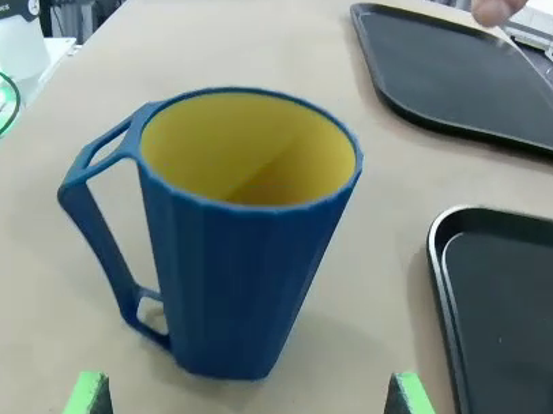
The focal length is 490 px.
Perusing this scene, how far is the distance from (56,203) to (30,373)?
0.128 metres

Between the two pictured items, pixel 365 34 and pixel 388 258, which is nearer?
pixel 388 258

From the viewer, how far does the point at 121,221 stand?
299 mm

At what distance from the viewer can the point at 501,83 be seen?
56.8cm

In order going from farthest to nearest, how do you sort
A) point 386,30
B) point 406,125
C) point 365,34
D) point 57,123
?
point 386,30 → point 365,34 → point 406,125 → point 57,123

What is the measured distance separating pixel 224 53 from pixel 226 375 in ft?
1.220

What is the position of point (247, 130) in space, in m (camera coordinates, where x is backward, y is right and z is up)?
(-0.206, -0.012, 0.033)

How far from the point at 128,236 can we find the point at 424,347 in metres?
0.185

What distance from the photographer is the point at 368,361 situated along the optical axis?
24.5cm

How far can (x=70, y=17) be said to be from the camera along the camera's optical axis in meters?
1.719

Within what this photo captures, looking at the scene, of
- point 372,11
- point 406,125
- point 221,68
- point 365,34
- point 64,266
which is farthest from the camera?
point 372,11

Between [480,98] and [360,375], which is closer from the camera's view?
[360,375]

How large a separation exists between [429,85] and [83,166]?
0.432 metres

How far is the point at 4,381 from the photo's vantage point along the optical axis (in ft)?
0.665

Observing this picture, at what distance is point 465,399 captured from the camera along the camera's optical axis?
0.701 feet

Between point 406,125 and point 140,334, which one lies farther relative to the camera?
point 406,125

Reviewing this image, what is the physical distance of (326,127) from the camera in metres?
0.192

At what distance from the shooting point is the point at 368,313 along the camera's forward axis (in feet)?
0.886

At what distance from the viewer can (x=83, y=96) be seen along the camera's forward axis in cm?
40.9

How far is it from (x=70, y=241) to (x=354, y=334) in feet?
0.576

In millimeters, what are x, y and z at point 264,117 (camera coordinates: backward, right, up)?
(-202, -5, 37)

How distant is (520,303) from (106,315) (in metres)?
0.253

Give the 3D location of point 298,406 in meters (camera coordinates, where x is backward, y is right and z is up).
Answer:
(-0.221, 0.011, -0.095)
